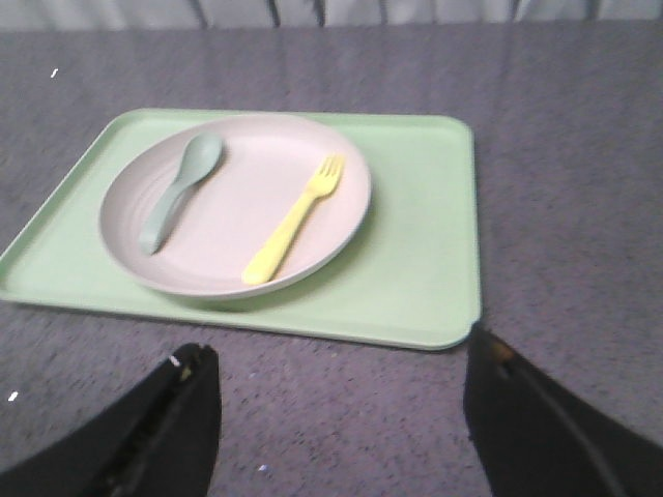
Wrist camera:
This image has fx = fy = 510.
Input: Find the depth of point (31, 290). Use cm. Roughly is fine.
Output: 40 cm
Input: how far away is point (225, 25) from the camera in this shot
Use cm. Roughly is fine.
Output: 73 cm
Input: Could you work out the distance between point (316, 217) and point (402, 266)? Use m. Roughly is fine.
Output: 0.09 m
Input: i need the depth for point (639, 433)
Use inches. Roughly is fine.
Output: 11 in
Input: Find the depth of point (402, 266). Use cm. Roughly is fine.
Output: 39 cm
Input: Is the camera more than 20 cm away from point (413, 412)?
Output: yes
